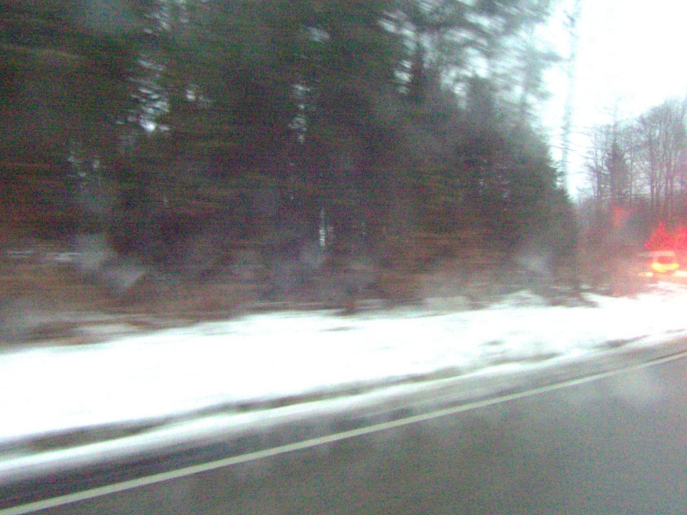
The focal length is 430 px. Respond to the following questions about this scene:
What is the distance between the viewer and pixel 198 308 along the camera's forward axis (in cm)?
861

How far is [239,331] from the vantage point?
7.55 meters

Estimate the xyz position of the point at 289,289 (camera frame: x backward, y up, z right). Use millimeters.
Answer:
(-11484, -832, -1461)

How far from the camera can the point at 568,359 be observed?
699 centimetres

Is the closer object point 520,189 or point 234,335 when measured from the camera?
point 234,335

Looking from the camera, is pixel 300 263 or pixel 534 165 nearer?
pixel 300 263

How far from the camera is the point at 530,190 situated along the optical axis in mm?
16843

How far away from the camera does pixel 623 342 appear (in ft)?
27.1

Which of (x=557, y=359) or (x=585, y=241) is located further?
(x=585, y=241)

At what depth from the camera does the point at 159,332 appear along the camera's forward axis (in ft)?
23.5

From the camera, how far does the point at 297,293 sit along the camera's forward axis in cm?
1131

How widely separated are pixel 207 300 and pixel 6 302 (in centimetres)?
352

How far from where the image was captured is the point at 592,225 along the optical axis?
75.2 metres

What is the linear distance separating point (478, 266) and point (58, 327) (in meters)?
9.04

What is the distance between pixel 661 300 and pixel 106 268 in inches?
733

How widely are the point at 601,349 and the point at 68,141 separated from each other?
1115cm

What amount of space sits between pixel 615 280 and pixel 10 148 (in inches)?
960

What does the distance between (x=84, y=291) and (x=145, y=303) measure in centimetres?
155

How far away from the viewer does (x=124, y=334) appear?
22.3 feet

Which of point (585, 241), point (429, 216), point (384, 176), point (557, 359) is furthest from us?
point (585, 241)

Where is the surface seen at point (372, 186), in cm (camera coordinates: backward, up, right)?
(-1298, 205, 86)

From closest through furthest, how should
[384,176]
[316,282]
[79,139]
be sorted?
[79,139]
[384,176]
[316,282]

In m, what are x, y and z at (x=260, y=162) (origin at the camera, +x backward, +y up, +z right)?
(-12.06, 2.58, -2.36)
